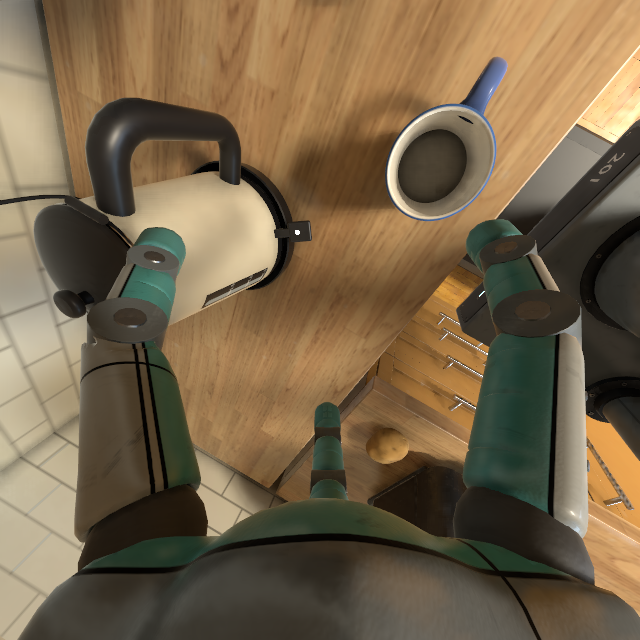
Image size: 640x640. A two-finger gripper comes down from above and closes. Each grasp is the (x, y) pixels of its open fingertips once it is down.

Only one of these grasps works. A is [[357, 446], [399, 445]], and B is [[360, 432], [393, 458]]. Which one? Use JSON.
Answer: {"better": "B", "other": "finger_hits_object"}

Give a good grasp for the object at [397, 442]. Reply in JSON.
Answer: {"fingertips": [[364, 437], [411, 447]]}

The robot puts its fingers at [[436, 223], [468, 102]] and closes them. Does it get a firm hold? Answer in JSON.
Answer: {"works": true}

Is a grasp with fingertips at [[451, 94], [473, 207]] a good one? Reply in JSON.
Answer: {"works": true}

